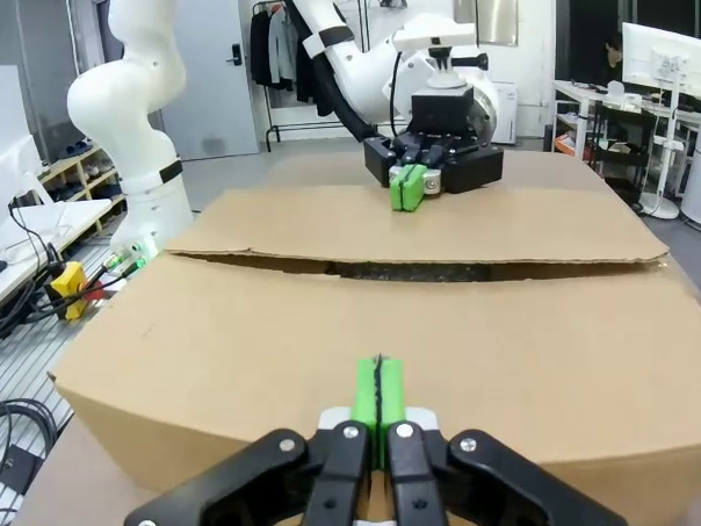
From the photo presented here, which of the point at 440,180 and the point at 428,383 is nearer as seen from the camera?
the point at 428,383

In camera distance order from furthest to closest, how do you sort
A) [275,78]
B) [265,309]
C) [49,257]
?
[275,78], [49,257], [265,309]

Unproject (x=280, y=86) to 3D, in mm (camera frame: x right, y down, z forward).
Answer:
(-646, -1619, 3536)

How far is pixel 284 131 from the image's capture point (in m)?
4.03

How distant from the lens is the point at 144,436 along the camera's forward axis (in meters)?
0.16

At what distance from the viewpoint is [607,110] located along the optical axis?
6.783 ft

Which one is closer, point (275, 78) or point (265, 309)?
point (265, 309)

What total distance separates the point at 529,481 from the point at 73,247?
108.4 centimetres

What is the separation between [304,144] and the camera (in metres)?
3.86

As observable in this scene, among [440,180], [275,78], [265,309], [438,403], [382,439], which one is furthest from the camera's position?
[275,78]

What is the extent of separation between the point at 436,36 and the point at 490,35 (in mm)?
3637

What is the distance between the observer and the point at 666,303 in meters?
0.17

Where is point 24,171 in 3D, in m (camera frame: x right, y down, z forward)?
(-0.849, -0.242, 0.823)

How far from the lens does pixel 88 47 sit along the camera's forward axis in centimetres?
334.4

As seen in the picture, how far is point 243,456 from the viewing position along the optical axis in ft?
0.30

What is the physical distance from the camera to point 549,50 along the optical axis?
3.20 metres

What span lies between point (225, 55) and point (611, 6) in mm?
3503

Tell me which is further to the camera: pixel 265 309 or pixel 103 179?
pixel 103 179

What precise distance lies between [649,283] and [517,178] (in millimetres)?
471

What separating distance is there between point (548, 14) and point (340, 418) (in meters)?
4.13

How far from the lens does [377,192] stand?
0.34 meters

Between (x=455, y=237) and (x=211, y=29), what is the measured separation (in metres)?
3.81

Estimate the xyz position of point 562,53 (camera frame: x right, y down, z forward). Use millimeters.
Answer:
(1882, -1875, 3032)
